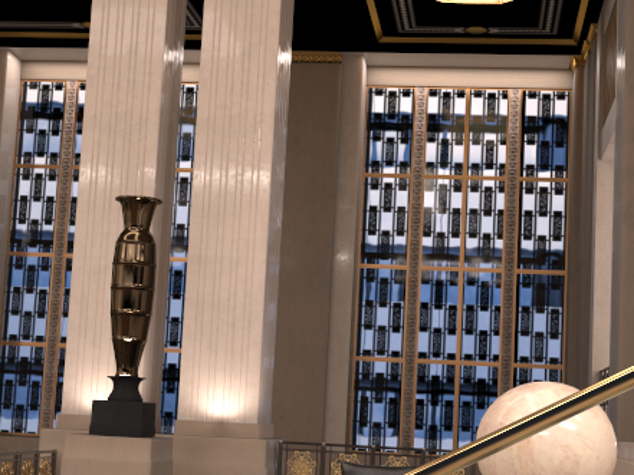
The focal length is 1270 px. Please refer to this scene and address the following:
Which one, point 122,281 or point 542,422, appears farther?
point 122,281

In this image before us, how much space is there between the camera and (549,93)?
1831 cm

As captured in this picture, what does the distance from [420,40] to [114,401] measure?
9.66 meters

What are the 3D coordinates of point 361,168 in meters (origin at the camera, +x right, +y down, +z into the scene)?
(0.65, -1.00, 18.38)

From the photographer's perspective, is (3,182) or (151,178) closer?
(151,178)

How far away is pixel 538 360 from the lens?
17.8 m

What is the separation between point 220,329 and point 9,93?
9327mm

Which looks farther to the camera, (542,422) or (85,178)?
(85,178)

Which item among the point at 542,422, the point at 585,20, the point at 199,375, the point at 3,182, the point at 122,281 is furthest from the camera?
the point at 3,182

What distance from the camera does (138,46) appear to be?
37.5ft

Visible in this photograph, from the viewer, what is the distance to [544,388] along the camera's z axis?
447cm

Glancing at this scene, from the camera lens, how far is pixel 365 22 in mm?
16672

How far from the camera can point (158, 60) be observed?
11375mm

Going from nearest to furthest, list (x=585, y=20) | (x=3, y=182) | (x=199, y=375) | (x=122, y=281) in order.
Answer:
(x=122, y=281), (x=199, y=375), (x=585, y=20), (x=3, y=182)

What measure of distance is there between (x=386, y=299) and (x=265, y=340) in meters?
7.27

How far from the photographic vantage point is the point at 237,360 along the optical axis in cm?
1088

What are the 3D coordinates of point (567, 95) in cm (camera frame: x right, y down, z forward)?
(362, -205, 1828)

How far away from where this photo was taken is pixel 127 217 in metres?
9.79

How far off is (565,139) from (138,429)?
10.5 meters

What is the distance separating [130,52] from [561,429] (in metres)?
7.89

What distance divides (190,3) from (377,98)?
332 cm

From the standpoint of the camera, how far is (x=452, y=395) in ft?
58.6

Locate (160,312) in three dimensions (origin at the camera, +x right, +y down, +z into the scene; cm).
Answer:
(-142, 68, 1152)
